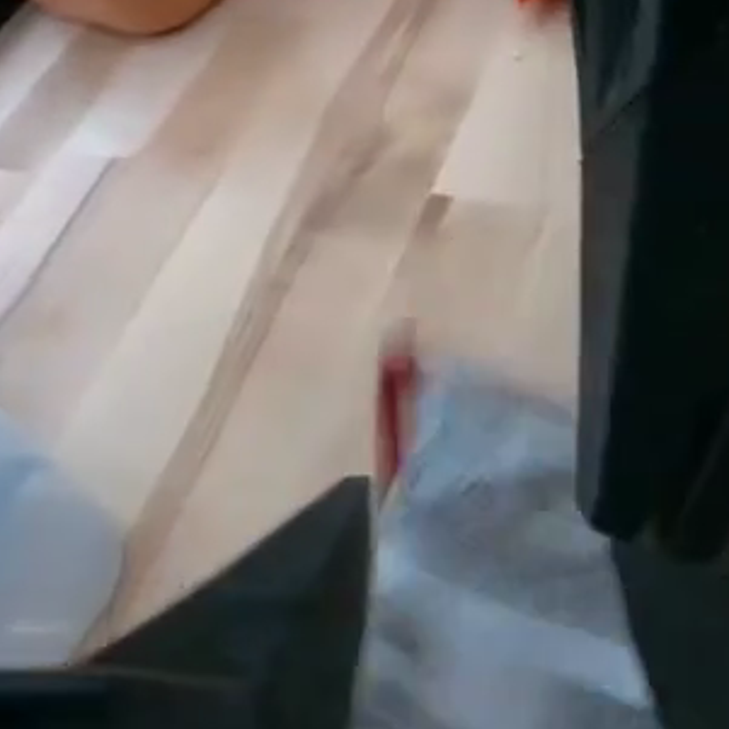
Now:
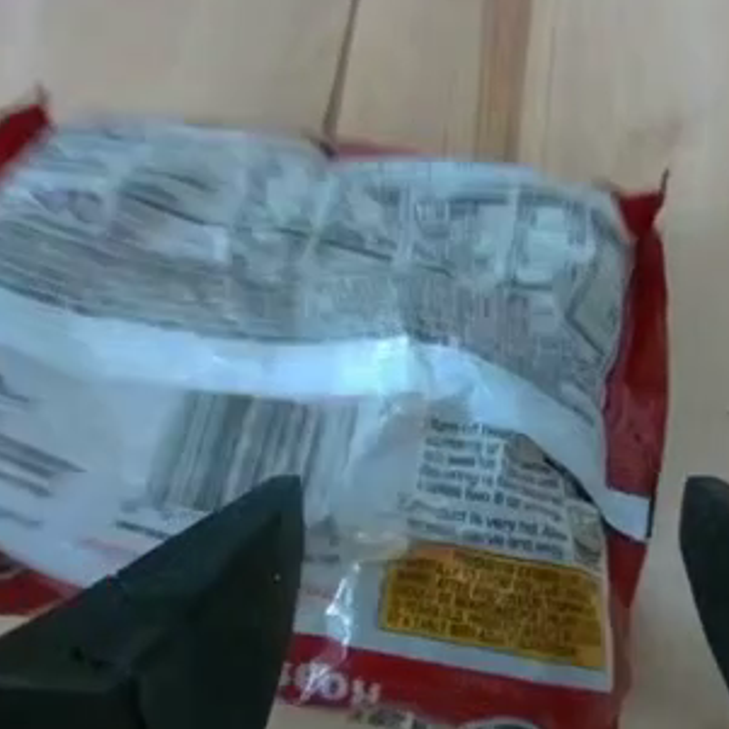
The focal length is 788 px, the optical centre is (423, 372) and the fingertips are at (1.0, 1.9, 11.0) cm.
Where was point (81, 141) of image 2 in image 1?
[465, 425]
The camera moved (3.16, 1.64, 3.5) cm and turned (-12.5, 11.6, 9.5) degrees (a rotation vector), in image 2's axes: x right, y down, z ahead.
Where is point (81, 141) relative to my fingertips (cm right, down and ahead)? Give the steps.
Match in image 1: (465, 425)
Lens distortion: small
Without the rotation = (465, 425) rotated by (12.5, -11.6, -9.5) degrees = (298, 258)
Parallax in x = 298 - 81 = 217 px
Pixels from centre = 298 - 423 = -125 px
Depth = (focal length · move right - pixels from centre · move ahead) / parallax = (788 · 3.16 - (-125) · 3.5) / 217 = (2490.08 - (-437.5)) / 217 = 2927.58 / 217 = 13.5 cm
Right of the camera = (x - centre x) · depth / focal length = (81 - 423) · 13.5 / 788 = -5.9 cm
Down from the camera = (y - centre y) · depth / focal length = (141 - 372) · 13.5 / 788 = -4.0 cm
From the fingertips = (right, down, depth) - fingertips = (-5.9, -4.0, 13.5) - (1.0, 1.9, 11.0) = (-6.9, -5.9, 2.5) cm
Between the fingers? no
